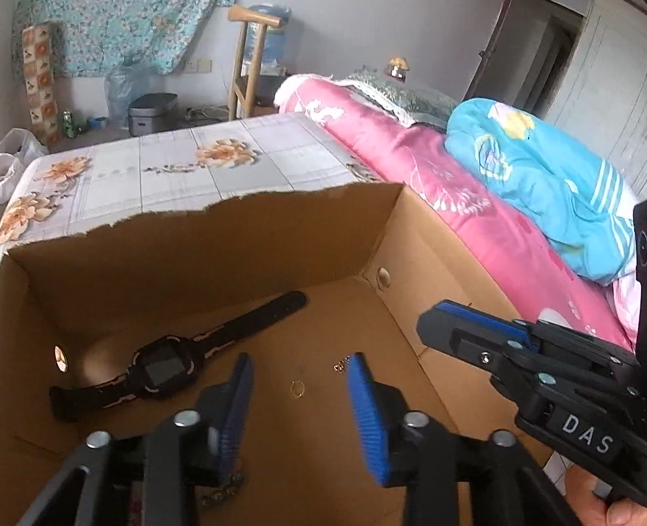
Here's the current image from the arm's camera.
Looking through the camera, the pink quilt located at (468, 196) is about four hundred sixty-three millimetres away.
The wooden chair located at (253, 69) lies at a distance from the black watch located at (164, 368) of about eight hundred seventy-five millimetres.
Comparing how far the surface at (365, 380) and the open cardboard box located at (209, 254) are from the camera, the farther is the open cardboard box located at (209, 254).
The blue blanket located at (541, 176) has a depth from the camera of five hundred two millimetres.
The depth of the wooden chair located at (253, 69) is seven hundred fifty-three millimetres.
The depth of the black watch located at (164, 368) is one hundred eighty-five millimetres.
Measured from the camera, the surface at (111, 146) is four hundred four millimetres away.
In this photo, of the grey bin located at (152, 112) and the floral-print mattress located at (179, 166), the more distant one is the grey bin.
